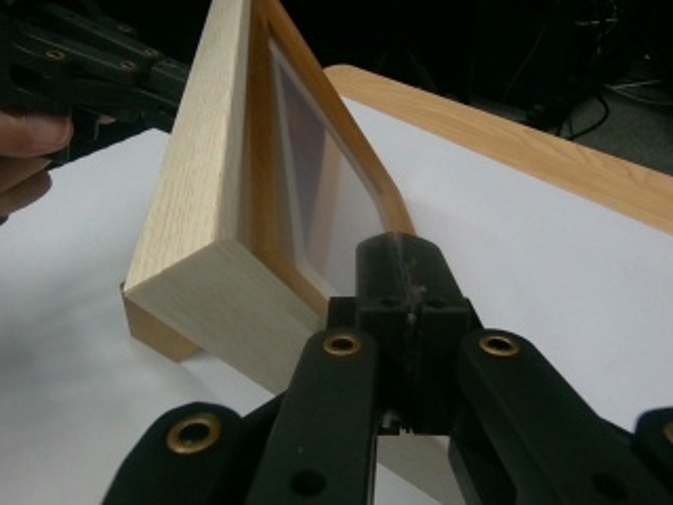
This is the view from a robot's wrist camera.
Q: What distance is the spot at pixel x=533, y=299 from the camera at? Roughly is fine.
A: 0.29 m, roughly.
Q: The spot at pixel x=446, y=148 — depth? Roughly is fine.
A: It's 0.43 m away.
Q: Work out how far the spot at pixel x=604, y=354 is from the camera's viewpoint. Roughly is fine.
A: About 0.25 m.
